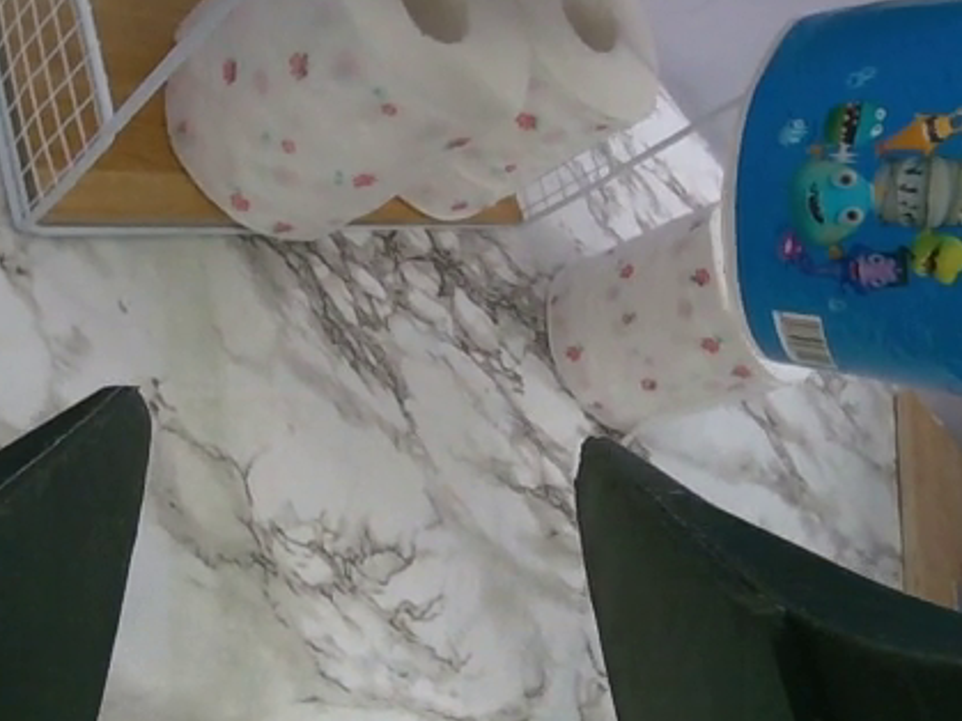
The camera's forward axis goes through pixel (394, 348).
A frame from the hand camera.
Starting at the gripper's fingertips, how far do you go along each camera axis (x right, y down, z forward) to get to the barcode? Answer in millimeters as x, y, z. (121, -22, 101)
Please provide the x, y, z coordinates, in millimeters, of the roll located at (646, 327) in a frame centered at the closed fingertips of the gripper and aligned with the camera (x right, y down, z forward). (144, -30, 342)
